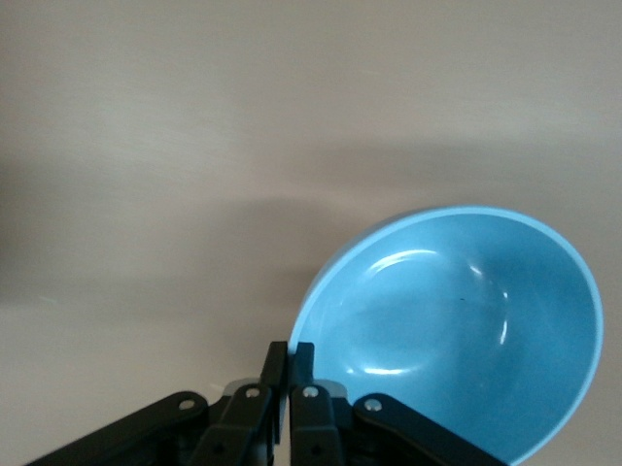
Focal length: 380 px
What depth would a depth sensor at the camera report for the surface at (82, 102) (millimetres)?
Answer:
239 mm
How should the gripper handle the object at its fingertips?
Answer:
It should grasp the rim gently but firmly and keep the object level while lifting it.
Let me check the distance from the blue bowl located at (456, 331) to the surface at (509, 75). Report lengths in millimetres.
Answer:
176 mm
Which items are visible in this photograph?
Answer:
A blue bowl and a black gripper
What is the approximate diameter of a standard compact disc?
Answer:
A standard compact disc is approximately 12 centimetres in diameter.
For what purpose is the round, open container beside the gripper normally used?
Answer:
Holding or serving food
Need depth of the blue bowl located at (456, 331) from the camera. Report lengths in millimetres.
Answer:
195 mm
